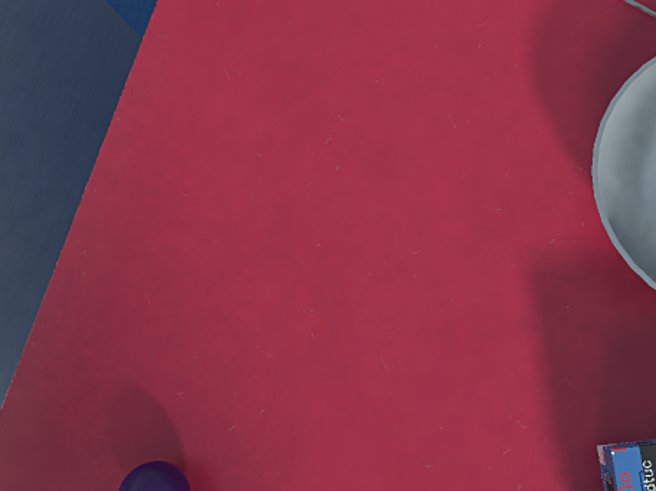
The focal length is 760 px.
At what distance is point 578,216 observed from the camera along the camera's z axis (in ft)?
1.480

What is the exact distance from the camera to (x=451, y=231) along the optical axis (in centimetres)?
46.8

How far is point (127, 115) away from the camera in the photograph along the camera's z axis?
1.780 feet

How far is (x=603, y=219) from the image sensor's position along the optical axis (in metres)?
0.392

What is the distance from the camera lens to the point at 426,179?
48.0 centimetres

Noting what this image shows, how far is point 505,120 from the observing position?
1.565 ft

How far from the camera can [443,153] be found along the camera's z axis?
48.2cm

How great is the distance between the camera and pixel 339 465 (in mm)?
452

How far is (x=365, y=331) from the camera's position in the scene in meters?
0.467

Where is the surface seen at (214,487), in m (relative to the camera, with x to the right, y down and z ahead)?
(-0.066, 0.144, 0.467)
